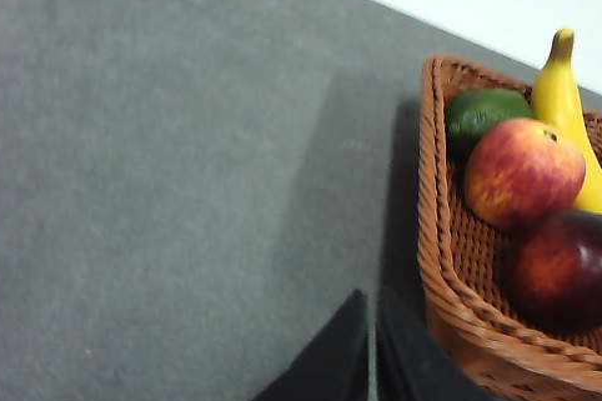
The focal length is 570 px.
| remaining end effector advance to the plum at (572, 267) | 14.0 cm |
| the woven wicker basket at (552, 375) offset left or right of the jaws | right: 6.8 cm |
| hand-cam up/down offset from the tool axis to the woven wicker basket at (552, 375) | down: 8.0 cm |
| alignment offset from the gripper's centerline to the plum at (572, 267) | right: 9.7 cm, then down: 7.3 cm |
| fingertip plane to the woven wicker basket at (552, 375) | 7.3 cm |
